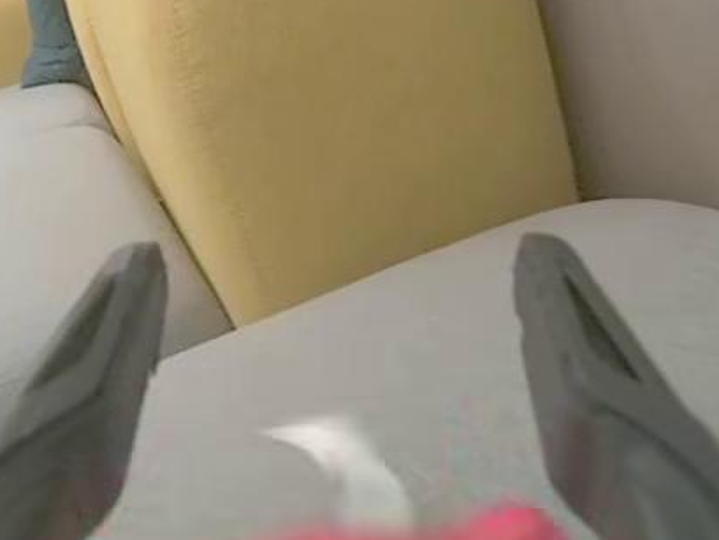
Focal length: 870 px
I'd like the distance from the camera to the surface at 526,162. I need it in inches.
roughly 27.9 inches

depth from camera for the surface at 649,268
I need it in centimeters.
roughly 47.0 centimeters

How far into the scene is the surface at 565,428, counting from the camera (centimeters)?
roughly 8.9 centimeters

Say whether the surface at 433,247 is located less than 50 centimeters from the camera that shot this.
no

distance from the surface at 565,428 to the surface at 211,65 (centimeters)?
roughly 56.0 centimeters

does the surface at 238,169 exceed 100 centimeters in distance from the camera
no

